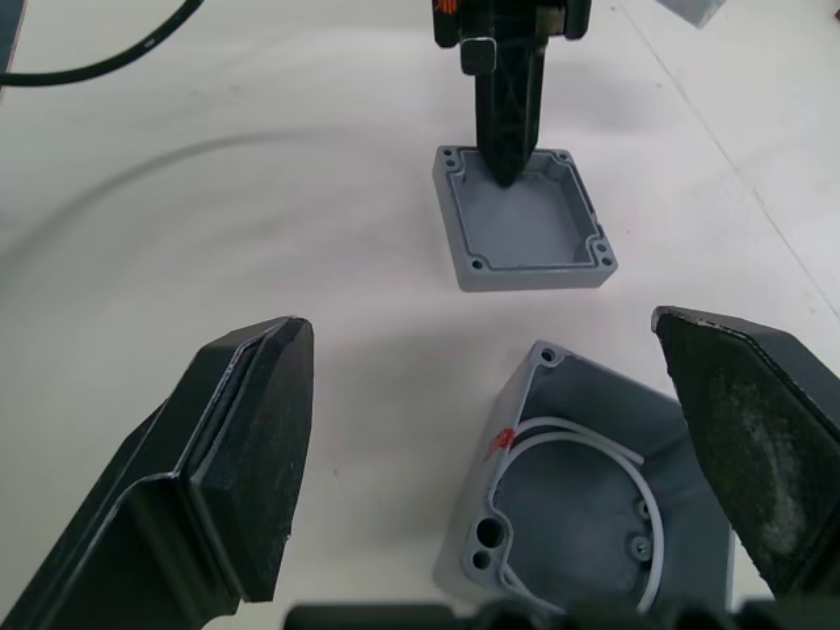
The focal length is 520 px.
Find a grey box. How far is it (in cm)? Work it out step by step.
Position in the image: (529, 235)
Endpoints: (444, 220), (595, 214)
Apparent span = √((595 − 444)² + (220 − 214)²) = 151 px
Physical span ≈ 7.1 cm
Distance from the camera = focal length × physical span / apparent span = 520 × 7.1 / 151 = 24.5 cm
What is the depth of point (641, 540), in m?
0.18
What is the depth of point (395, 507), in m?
0.17
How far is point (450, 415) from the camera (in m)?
0.19
